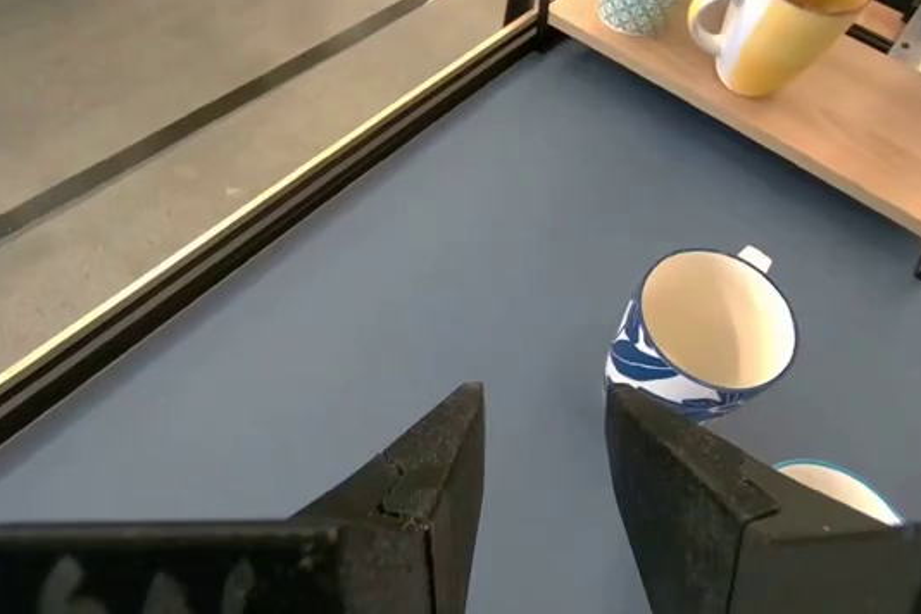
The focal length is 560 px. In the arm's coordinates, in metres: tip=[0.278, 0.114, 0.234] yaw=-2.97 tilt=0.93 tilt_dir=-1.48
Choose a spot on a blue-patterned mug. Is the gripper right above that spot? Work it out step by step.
Blue-patterned mug: at (704, 332)
Spot straight below the gripper: (467, 576)
Error right in the picture ~ 0.126 m
Error up in the picture ~ 0.119 m
Picture right, in the arm's axes = (cos(yaw), sin(yaw)) = (cos(-2.97), sin(-2.97)) = (-0.985, -0.171)
Picture up, in the arm's axes = (-sin(yaw), cos(yaw)) = (0.171, -0.985)
Move = error right * picture right + error up * picture up = 0.126 * (-0.985, -0.171) + 0.119 * (0.171, -0.985) = (-0.104, -0.139) m
Target = tip + move = (0.278, 0.114) + (-0.104, -0.139) = (0.174, -0.025) m
Distance to move = sqrt((-0.104)**2 + (-0.139)**2) = 0.174 m
Lined up (within 0.02 m)? 0.174 >= 0.02, so no
